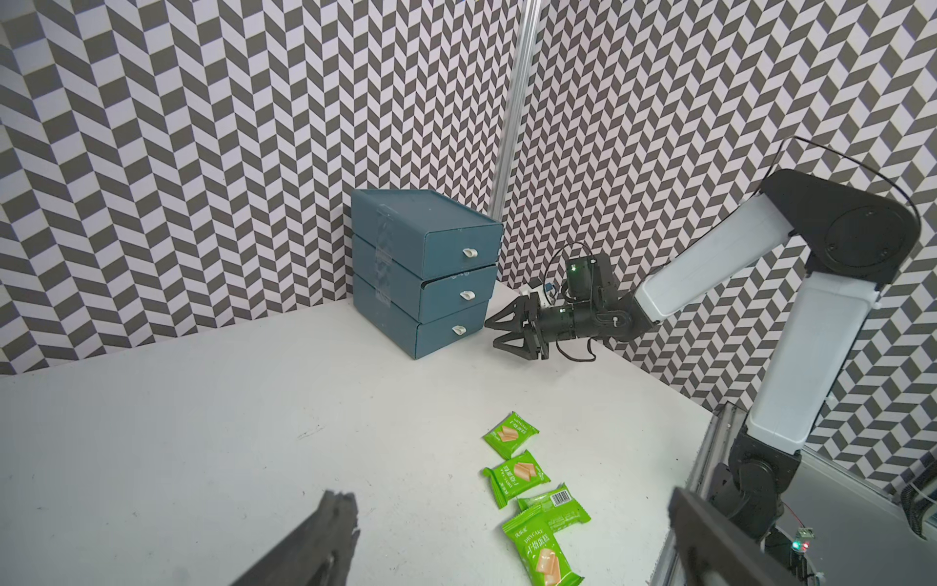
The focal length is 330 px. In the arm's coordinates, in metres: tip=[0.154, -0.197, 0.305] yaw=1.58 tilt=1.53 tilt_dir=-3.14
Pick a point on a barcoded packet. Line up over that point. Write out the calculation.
Barcoded packet: pixel (556, 502)
Where the gripper would land: below the image
Offset right in the image ≈ 0.142 m
Offset up in the image ≈ 0.199 m
Image right, in the arm's axes = (cos(yaw), sin(yaw)) = (cos(1.58), sin(1.58)) = (-0.009, 1.000)
Image up, in the arm's axes = (-sin(yaw), cos(yaw)) = (-1.000, -0.009)
Move = offset right * image right + offset up * image up = 0.142 * (-0.009, 1.000) + 0.199 * (-1.000, -0.009) = (-0.200, 0.140) m
Goal = tip + move = (0.154, -0.197) + (-0.200, 0.140) = (-0.046, -0.057) m
Distance to move = sqrt((-0.200)^2 + 0.140^2) = 0.244 m
Already lined up (within 0.02 m)? 0.244 >= 0.02, so no
